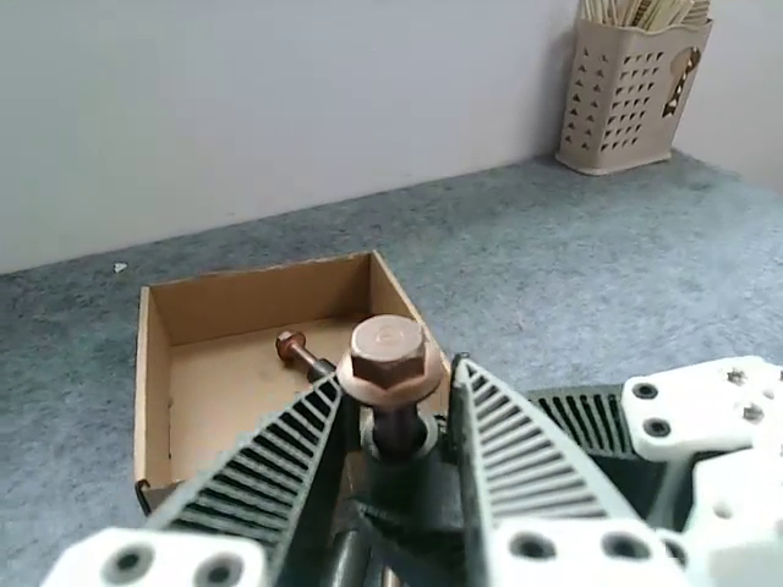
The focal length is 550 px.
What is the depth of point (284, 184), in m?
0.523
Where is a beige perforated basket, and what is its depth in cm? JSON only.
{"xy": [625, 92], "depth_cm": 59.3}
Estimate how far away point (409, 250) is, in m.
0.489
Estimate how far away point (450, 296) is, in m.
0.431
